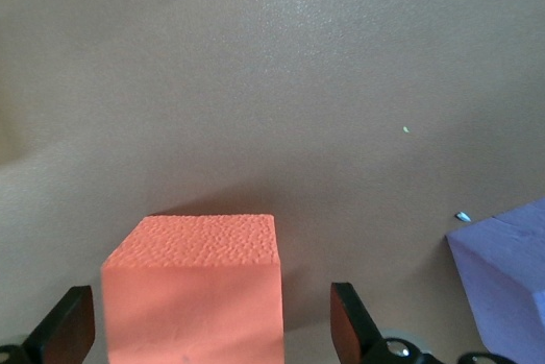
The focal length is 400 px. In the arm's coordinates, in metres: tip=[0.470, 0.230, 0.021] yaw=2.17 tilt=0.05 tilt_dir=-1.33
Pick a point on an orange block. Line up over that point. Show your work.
Orange block: pixel (193, 304)
Going straight down, the gripper lands at: (212, 291)
Offset right in the picture ≈ -0.002 m
Offset up in the picture ≈ 0.013 m, ignoring height (the point only appears below the landing spot because of the viewpoint)
Picture right, in the arm's axes = (cos(yaw), sin(yaw)) = (cos(2.17), sin(2.17)) = (-0.564, 0.826)
Picture up, in the arm's axes = (-sin(yaw), cos(yaw)) = (-0.826, -0.564)
Move = offset right × picture right + offset up × picture up = -0.002 × (-0.564, 0.826) + 0.013 × (-0.826, -0.564) = (-0.010, -0.009) m
Target = tip + move = (0.470, 0.230) + (-0.010, -0.009) = (0.460, 0.221) m
Distance to move = √((-0.010)² + (-0.009)²) = 0.013 m
Lined up already (within 0.02 m)? 0.013 < 0.02, so yes
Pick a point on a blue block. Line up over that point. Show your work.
Blue block: pixel (513, 255)
Going straight down, the gripper lands at: (212, 291)
Offset right in the picture ≈ 0.121 m
Offset up in the picture ≈ 0.013 m
Picture right, in the arm's axes = (cos(yaw), sin(yaw)) = (cos(2.17), sin(2.17)) = (-0.564, 0.826)
Picture up, in the arm's axes = (-sin(yaw), cos(yaw)) = (-0.826, -0.564)
Move = offset right × picture right + offset up × picture up = 0.121 × (-0.564, 0.826) + 0.013 × (-0.826, -0.564) = (-0.079, 0.093) m
Target = tip + move = (0.470, 0.230) + (-0.079, 0.093) = (0.391, 0.323) m
Distance to move = √((-0.079)² + 0.093²) = 0.122 m
Lined up already (within 0.02 m)? 0.122 ≥ 0.02, so no
